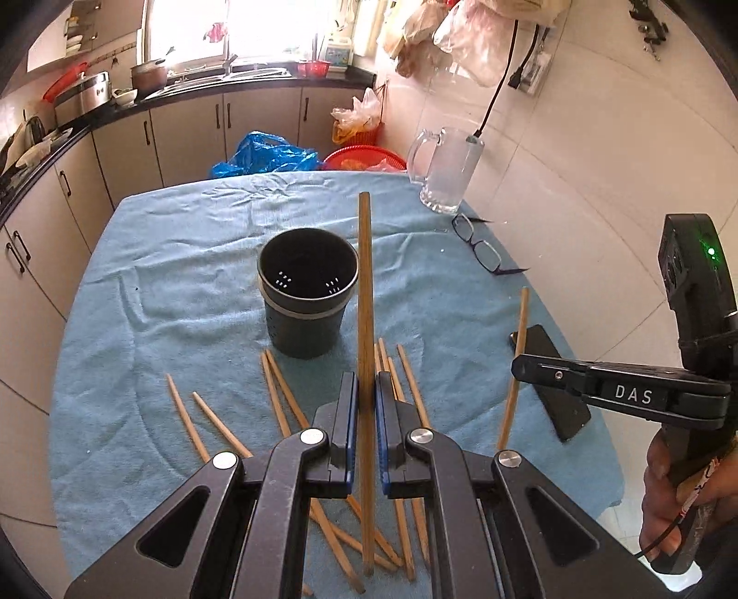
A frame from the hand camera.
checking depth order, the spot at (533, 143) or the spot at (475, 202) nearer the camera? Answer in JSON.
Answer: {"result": "spot at (533, 143)"}
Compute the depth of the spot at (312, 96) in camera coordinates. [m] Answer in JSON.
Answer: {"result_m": 1.037}
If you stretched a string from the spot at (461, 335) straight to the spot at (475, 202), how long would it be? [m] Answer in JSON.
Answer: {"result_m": 0.504}
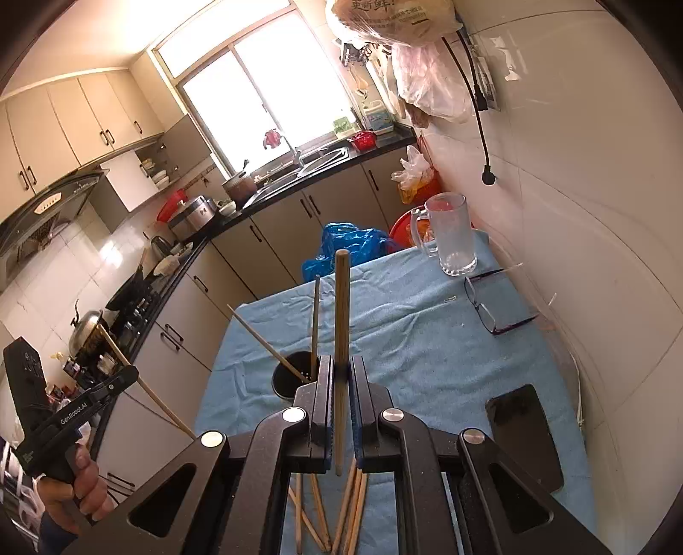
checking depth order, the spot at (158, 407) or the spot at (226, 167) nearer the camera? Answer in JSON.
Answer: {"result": "spot at (158, 407)"}
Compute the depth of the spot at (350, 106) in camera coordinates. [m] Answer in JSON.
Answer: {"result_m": 1.518}
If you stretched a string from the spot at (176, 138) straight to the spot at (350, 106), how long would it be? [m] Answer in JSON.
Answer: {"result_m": 1.387}
